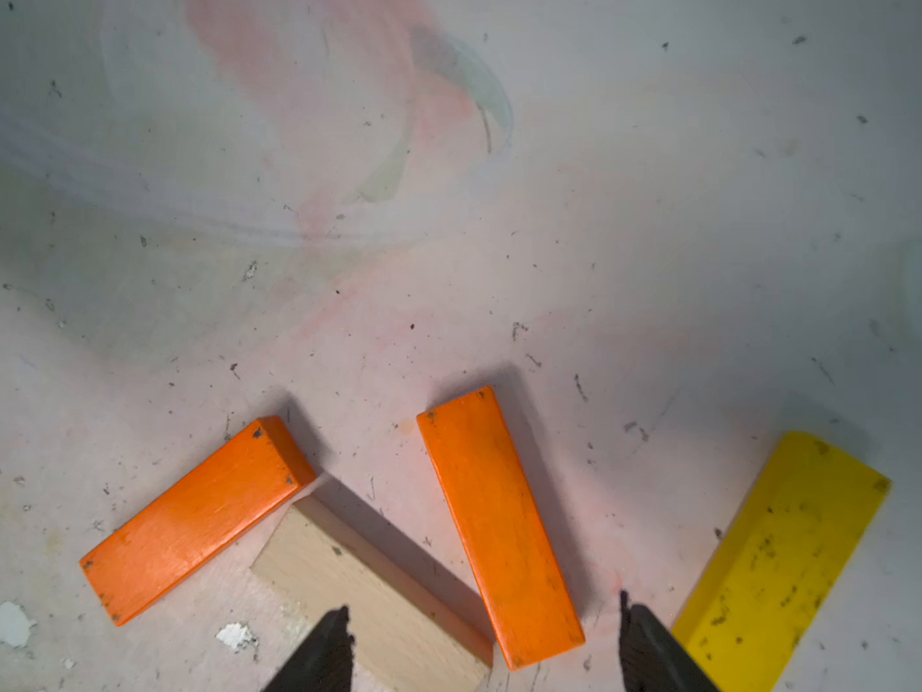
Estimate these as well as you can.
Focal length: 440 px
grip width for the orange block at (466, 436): 2.8 centimetres
